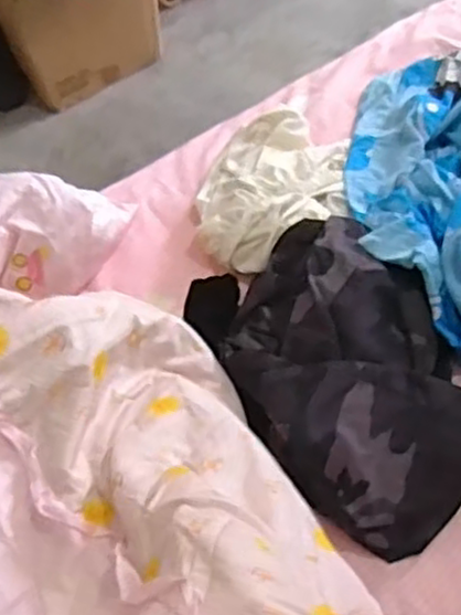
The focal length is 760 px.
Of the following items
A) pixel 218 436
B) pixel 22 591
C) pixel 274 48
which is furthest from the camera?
pixel 274 48

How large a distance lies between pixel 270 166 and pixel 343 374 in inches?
12.39

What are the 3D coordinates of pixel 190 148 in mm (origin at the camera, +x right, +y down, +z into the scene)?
(-55, -226, 1157)

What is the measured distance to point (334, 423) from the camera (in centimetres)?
80.1

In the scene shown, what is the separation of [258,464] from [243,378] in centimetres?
13.4

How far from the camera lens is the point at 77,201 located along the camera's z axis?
943mm

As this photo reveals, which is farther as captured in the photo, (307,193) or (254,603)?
(307,193)

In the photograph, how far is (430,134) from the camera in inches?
40.78

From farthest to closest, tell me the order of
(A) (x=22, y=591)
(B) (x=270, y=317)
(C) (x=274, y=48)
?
1. (C) (x=274, y=48)
2. (B) (x=270, y=317)
3. (A) (x=22, y=591)

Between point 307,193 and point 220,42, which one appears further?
point 220,42

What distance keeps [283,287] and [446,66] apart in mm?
445

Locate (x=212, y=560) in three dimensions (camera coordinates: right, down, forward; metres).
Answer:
(-0.014, 0.187, 0.545)

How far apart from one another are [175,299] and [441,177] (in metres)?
0.37

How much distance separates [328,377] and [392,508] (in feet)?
0.52

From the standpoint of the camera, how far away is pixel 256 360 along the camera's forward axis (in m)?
0.86

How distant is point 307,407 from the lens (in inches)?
31.36

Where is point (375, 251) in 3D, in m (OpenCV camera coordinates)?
(0.174, -0.065, 0.905)

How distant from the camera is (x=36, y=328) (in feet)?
2.58

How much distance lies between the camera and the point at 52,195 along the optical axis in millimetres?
934

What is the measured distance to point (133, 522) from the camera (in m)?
0.66

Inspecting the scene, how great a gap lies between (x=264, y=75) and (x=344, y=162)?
103.2cm

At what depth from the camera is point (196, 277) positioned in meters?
0.98

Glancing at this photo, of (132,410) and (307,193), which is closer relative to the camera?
(132,410)
